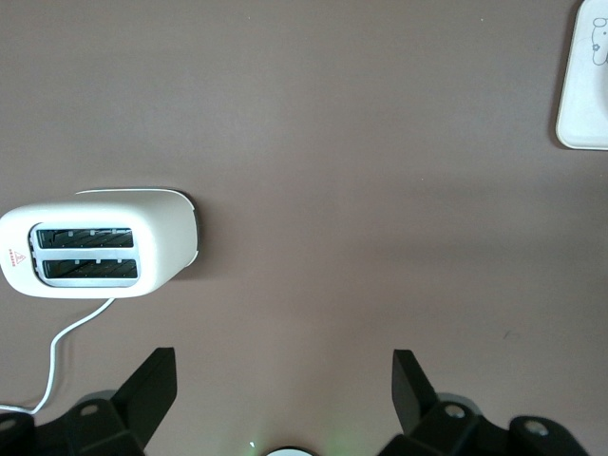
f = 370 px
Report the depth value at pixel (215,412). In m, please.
Around 0.70 m
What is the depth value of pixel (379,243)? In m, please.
Around 0.61 m
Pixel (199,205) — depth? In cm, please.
Around 62 cm
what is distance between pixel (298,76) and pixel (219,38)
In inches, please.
Around 5 in
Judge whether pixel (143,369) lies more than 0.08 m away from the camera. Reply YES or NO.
YES
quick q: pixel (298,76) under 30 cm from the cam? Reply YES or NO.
NO
